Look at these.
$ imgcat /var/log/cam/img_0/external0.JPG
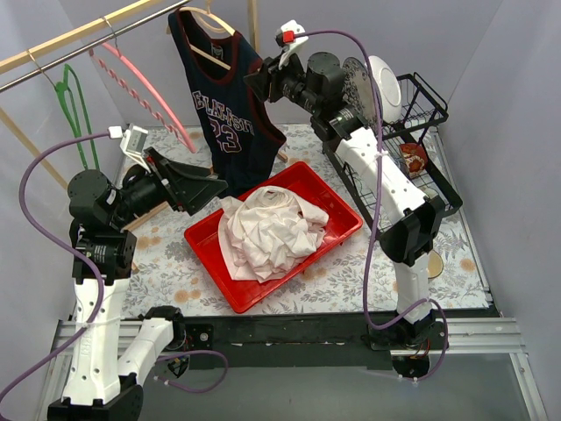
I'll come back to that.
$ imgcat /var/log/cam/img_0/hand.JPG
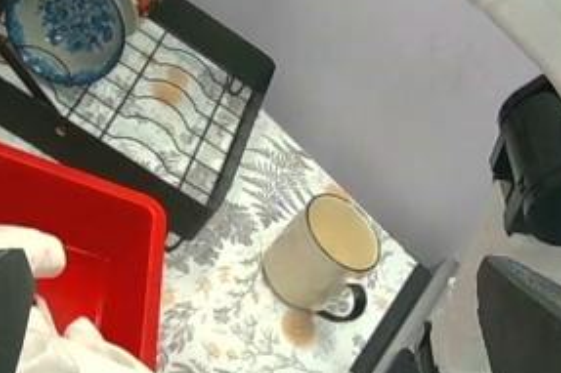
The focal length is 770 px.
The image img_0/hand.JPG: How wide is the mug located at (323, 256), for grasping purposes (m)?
About 0.113 m across.
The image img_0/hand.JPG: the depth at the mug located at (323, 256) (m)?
0.718 m or so.
